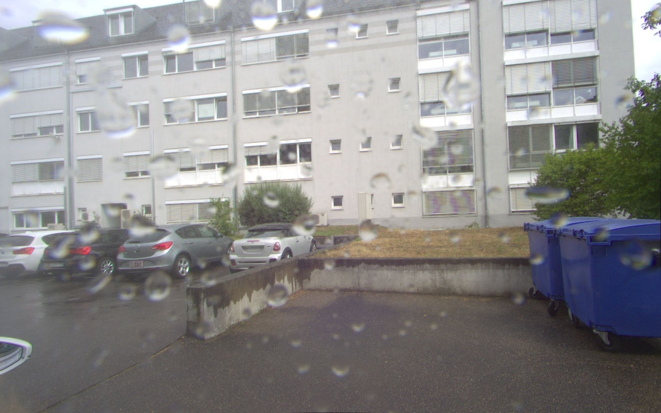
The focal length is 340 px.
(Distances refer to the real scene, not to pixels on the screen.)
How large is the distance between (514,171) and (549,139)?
2.26 m

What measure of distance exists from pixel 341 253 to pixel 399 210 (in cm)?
1101

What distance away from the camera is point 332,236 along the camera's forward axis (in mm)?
13527

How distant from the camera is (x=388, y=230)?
15818mm

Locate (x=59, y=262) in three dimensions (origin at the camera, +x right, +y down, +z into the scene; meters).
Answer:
(-7.74, 1.36, 9.62)

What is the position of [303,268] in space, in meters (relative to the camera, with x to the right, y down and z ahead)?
(-0.57, 1.10, 6.95)

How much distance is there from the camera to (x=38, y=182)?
2288cm

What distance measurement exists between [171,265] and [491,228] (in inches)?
560

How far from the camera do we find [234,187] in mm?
20141

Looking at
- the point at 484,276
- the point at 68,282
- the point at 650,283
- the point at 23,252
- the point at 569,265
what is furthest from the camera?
the point at 23,252

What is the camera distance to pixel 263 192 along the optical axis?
1510 cm

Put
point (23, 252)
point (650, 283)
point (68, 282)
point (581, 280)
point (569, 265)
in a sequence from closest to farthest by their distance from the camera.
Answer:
point (650, 283), point (581, 280), point (569, 265), point (68, 282), point (23, 252)

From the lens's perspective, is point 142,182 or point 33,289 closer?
point 33,289

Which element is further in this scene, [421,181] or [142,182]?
[142,182]

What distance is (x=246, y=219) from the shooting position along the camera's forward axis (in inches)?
626

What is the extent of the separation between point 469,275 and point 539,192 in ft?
33.5

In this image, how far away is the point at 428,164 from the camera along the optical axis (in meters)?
18.6

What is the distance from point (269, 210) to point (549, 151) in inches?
566

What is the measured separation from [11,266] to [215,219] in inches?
335

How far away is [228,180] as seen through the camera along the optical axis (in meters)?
20.5

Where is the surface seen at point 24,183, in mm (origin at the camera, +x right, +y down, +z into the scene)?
(-20940, -1915, 23079)

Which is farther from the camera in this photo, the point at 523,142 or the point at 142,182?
the point at 142,182

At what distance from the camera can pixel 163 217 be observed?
68.9ft
